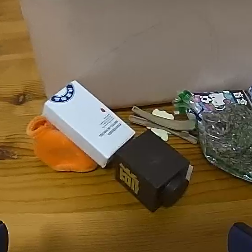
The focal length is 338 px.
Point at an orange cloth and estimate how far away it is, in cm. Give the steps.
Location: (58, 151)
Endpoints: (27, 126), (81, 172)
Size in pixels = √((81 - 27)² + (172 - 126)²) = 71 px
Real size ≈ 5.2 cm
Depth = focal length × real size / size in pixels = 338 × 5.2 / 71 = 24.8 cm
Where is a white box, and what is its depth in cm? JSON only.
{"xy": [89, 122], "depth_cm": 22.6}
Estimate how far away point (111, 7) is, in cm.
19.7
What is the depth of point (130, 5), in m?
0.197
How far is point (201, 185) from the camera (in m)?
0.242
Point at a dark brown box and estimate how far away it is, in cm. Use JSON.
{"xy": [151, 171], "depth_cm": 21.1}
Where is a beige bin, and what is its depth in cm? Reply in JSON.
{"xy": [178, 29], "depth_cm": 21.9}
